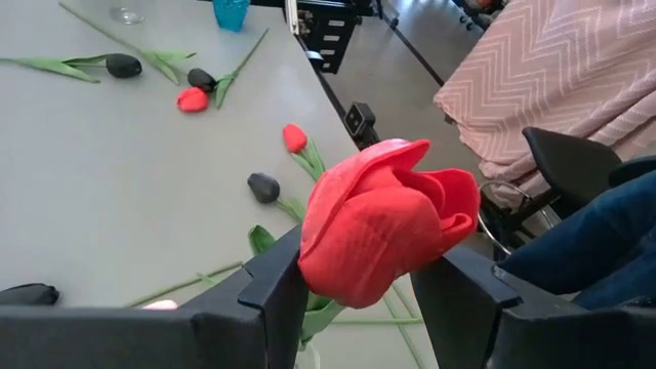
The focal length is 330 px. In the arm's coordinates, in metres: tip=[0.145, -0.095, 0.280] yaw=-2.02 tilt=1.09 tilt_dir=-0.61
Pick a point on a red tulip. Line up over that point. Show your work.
Red tulip: pixel (391, 215)
Spot straight below the gripper: (361, 245)
Offset right in the picture: about -0.006 m (measured parallel to the ground, though from here the point appears right of the landing spot)
Offset up in the picture: about -0.012 m (measured parallel to the ground, though from here the point appears above the landing spot)
Picture right, in the arm's axes = (cos(yaw), sin(yaw)) = (cos(-2.02), sin(-2.02)) = (-0.434, -0.901)
Picture up, in the arm's axes = (-sin(yaw), cos(yaw)) = (0.901, -0.434)
Move = offset right * picture right + offset up * picture up = -0.006 * (-0.434, -0.901) + (-0.012) * (0.901, -0.434) = (-0.008, 0.011) m
New position = tip + move = (0.145, -0.095) + (-0.008, 0.011) = (0.137, -0.084) m
Length of the move = sqrt((-0.008)^2 + 0.011^2) = 0.014 m
Lined up before the move (within 0.02 m)? 0.014 < 0.02, so yes
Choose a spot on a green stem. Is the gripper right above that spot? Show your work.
Green stem: pixel (147, 298)
Spot straight below the gripper: (361, 245)
Offset right in the picture: about -0.121 m
Offset up in the picture: about 0.078 m (measured parallel to the ground, though from here the point appears below the landing spot)
Picture right, in the arm's axes = (cos(yaw), sin(yaw)) = (cos(-2.02), sin(-2.02)) = (-0.434, -0.901)
Picture up, in the arm's axes = (-sin(yaw), cos(yaw)) = (0.901, -0.434)
Move = offset right * picture right + offset up * picture up = -0.121 * (-0.434, -0.901) + 0.078 * (0.901, -0.434) = (0.123, 0.075) m
New position = tip + move = (0.145, -0.095) + (0.123, 0.075) = (0.268, -0.020) m
Length of the move = sqrt(0.123^2 + 0.075^2) = 0.144 m
Lined up (within 0.02 m)? 0.144 >= 0.02, so no
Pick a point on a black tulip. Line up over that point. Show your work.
Black tulip: pixel (264, 188)
Spot straight below the gripper: (361, 245)
Offset right in the picture: about -0.025 m
Offset up in the picture: about 0.224 m
Picture right, in the arm's axes = (cos(yaw), sin(yaw)) = (cos(-2.02), sin(-2.02)) = (-0.434, -0.901)
Picture up, in the arm's axes = (-sin(yaw), cos(yaw)) = (0.901, -0.434)
Move = offset right * picture right + offset up * picture up = -0.025 * (-0.434, -0.901) + 0.224 * (0.901, -0.434) = (0.213, -0.075) m
New position = tip + move = (0.145, -0.095) + (0.213, -0.075) = (0.358, -0.170) m
Length of the move = sqrt(0.213^2 + (-0.075)^2) = 0.226 m
Lined up before the move (within 0.02 m)? 0.226 >= 0.02, so no
